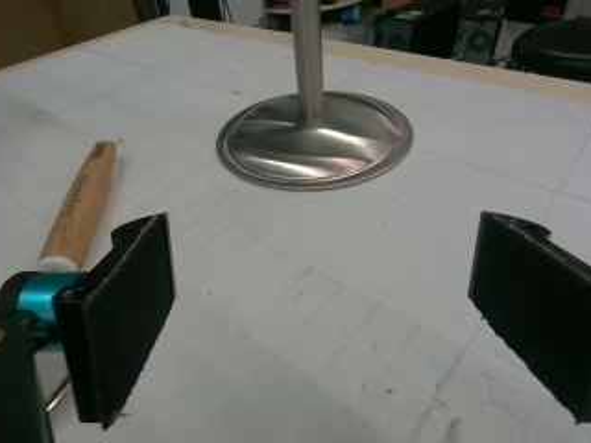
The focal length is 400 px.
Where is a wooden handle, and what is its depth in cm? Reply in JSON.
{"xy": [67, 244], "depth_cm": 21.2}
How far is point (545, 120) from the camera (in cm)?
29.1
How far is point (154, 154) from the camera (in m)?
0.31
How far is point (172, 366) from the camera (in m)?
0.17
